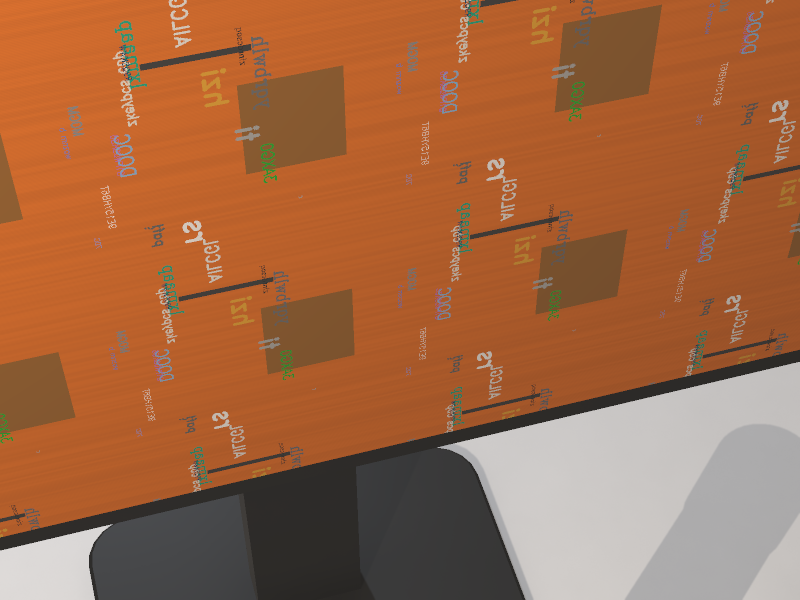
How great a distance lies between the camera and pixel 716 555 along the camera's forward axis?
2.879ft

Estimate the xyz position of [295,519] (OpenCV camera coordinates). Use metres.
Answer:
(-0.051, 0.108, 0.786)

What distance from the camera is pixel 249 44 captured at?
54.2 centimetres

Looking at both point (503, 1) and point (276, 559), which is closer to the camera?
point (503, 1)

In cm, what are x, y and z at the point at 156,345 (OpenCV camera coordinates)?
(-9.8, 1.8, 64.4)

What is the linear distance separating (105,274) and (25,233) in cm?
3.9

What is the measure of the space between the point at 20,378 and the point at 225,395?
8.9 cm

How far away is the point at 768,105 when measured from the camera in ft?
2.098

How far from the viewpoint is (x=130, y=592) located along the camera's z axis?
85.2 cm

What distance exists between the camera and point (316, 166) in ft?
1.950

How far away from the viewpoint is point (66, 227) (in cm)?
58.2

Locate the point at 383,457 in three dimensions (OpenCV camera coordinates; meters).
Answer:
(-0.008, 0.074, 0.750)

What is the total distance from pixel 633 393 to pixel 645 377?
1.2 centimetres

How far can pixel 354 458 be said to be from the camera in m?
0.744

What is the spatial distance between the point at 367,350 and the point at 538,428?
0.888 feet

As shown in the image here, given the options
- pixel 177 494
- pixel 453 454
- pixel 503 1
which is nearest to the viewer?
pixel 503 1

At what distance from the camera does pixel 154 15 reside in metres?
0.522

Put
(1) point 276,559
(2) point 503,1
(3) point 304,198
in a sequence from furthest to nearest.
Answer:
(1) point 276,559 → (3) point 304,198 → (2) point 503,1

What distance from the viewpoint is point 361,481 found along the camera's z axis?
89.8cm

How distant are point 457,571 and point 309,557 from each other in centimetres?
9.0

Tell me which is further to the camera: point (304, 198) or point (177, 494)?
point (177, 494)

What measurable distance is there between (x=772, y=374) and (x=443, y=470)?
0.212 meters

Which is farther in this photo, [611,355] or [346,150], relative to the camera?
[611,355]
